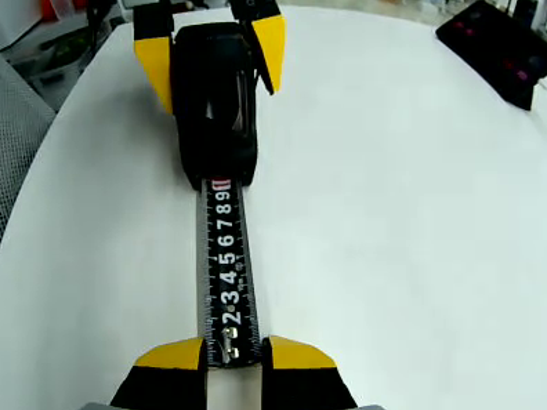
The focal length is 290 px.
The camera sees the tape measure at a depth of 118 millimetres.
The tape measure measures 24 millimetres across.
